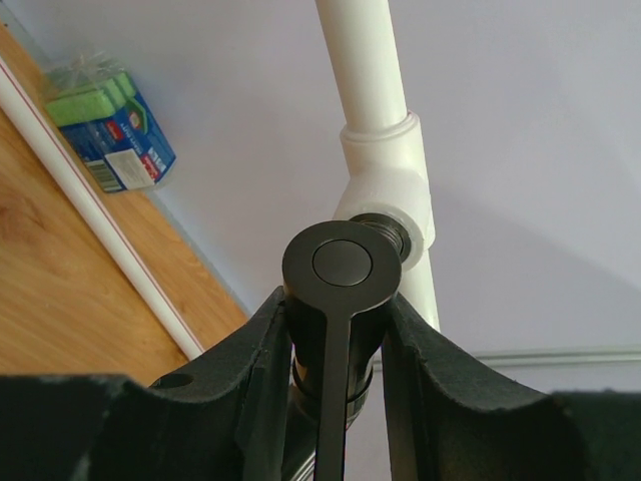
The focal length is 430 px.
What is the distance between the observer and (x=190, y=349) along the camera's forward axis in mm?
647

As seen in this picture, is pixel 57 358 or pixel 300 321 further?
pixel 57 358

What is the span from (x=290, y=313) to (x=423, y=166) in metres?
0.097

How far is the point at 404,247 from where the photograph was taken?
6.50 inches

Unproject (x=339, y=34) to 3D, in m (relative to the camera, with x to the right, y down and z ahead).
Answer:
(0.006, -0.068, 0.142)

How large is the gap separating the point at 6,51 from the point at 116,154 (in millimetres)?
133

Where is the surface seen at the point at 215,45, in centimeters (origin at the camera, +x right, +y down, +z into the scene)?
(-11.2, -20.9, 47.1)

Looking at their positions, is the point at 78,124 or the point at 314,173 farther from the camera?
the point at 314,173

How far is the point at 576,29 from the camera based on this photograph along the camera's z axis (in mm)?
425

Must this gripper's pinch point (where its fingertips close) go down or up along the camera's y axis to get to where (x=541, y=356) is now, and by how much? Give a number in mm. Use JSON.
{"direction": "down", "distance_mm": 227}

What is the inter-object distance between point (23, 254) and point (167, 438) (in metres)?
0.475

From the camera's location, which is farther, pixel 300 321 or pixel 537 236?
pixel 537 236

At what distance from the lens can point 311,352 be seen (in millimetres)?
120

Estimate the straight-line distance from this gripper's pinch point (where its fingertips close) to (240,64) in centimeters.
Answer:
41.0

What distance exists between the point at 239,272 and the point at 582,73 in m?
0.584

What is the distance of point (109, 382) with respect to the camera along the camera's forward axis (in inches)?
1.41

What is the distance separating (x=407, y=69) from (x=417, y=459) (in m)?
0.462

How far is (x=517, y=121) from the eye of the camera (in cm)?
50.8

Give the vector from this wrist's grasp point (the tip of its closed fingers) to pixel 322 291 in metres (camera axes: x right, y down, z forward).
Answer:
(-0.006, -0.006, -0.039)

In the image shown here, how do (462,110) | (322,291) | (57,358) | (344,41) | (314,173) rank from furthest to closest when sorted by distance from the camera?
(314,173) → (462,110) → (57,358) → (344,41) → (322,291)

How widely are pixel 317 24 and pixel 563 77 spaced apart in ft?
0.900

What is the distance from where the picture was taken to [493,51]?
452 mm

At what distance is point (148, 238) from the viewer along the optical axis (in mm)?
608

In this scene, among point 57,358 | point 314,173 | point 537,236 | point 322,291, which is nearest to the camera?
point 322,291

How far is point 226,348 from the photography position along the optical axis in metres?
0.093

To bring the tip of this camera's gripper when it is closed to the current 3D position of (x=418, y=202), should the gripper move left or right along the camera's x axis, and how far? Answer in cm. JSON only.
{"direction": "right", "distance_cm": 3.1}

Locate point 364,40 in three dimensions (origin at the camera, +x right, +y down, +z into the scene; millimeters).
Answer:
(14, -65, 141)
